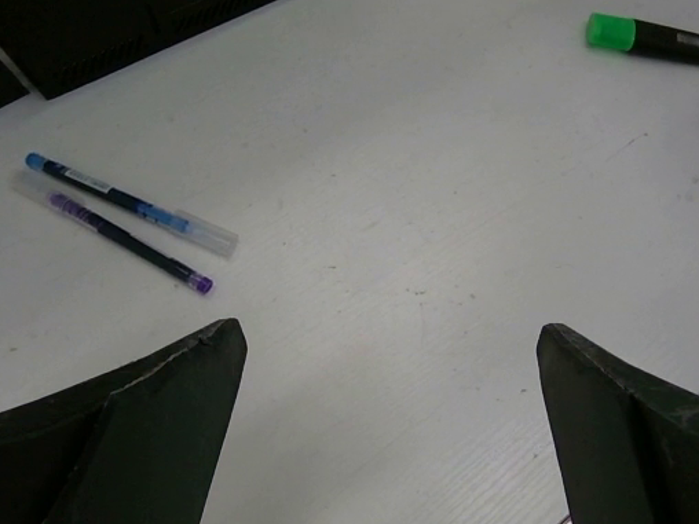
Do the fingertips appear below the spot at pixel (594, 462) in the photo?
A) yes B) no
B
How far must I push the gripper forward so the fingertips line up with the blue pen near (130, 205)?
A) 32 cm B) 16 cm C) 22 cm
B
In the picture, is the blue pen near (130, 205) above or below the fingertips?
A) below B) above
B
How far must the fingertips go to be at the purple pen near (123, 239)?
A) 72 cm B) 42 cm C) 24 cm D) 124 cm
C
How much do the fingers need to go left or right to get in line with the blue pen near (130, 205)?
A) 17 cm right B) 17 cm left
B
